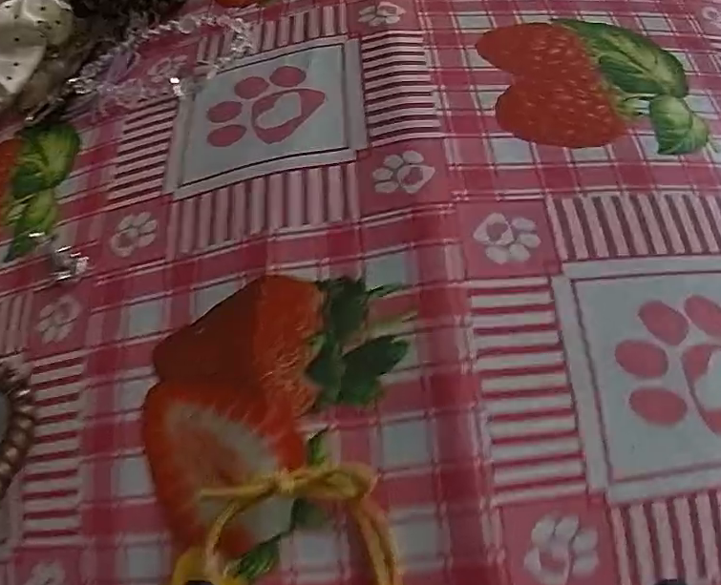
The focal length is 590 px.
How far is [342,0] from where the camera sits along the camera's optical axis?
0.250m

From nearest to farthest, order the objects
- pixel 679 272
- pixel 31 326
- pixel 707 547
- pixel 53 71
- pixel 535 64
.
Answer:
1. pixel 707 547
2. pixel 679 272
3. pixel 31 326
4. pixel 535 64
5. pixel 53 71

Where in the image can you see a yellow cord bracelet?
[306,554]

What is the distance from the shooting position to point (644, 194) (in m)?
0.181

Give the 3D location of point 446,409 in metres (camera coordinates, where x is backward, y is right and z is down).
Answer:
(-0.156, 0.023, 0.032)

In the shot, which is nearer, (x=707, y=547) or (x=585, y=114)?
(x=707, y=547)

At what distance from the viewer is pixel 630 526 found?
134 mm

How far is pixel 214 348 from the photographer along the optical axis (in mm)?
176

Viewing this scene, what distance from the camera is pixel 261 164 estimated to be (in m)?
0.207

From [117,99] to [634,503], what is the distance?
0.258m

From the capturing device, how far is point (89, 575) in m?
0.150

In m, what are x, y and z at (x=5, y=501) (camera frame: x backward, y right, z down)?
(-0.165, -0.124, 0.062)

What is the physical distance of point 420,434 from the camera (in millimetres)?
154

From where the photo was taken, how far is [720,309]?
158 mm

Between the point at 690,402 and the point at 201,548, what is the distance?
0.144 metres

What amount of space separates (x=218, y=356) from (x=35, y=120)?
0.170 meters

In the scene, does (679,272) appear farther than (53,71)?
No

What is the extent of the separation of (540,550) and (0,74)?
1.030ft
